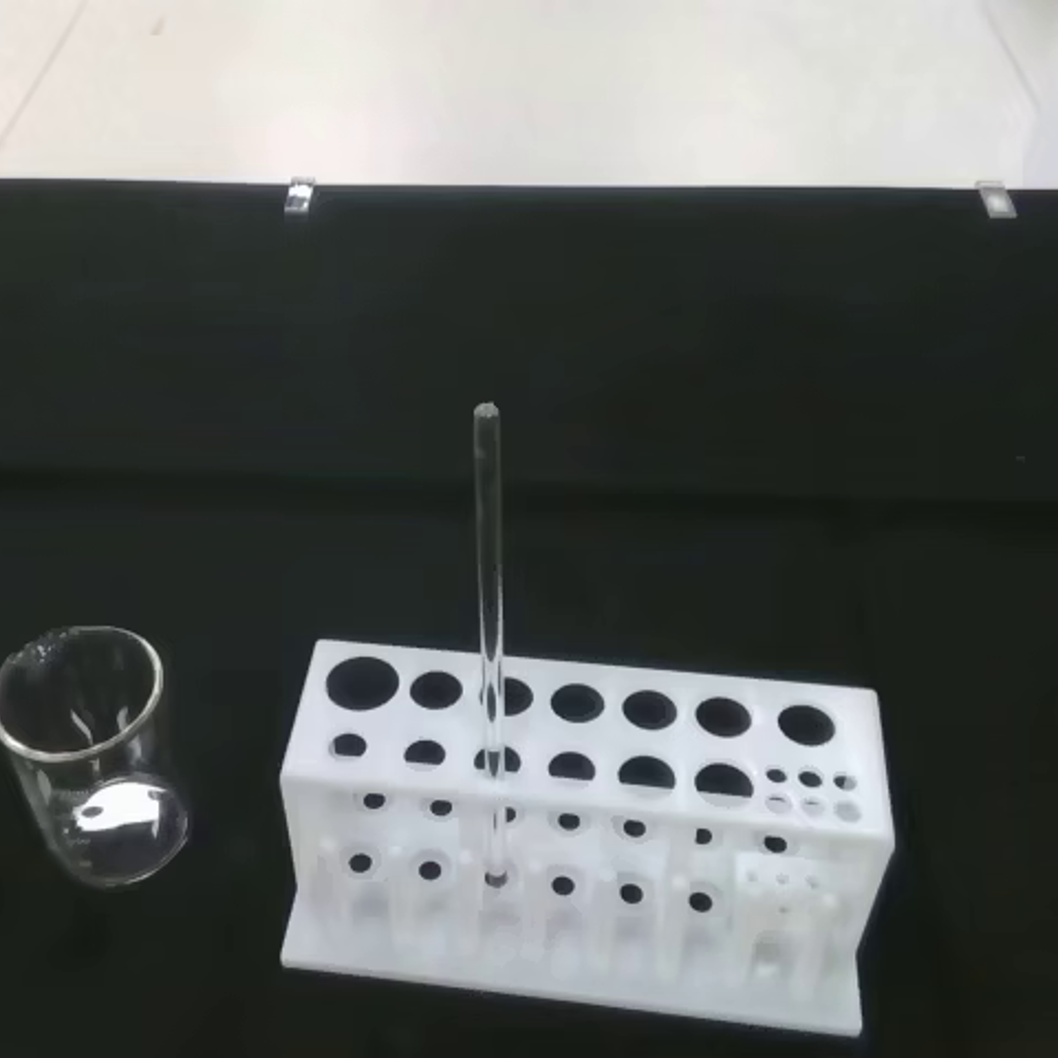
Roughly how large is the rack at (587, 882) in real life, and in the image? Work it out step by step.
Physical size ~ 22.7 cm
Edges: (281, 788), (887, 864)
Size in pixels = sqrt((887 - 281)**2 + (864 - 788)**2) = 611 px
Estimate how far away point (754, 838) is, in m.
0.50
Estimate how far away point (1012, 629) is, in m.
0.68
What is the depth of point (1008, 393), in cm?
81.1
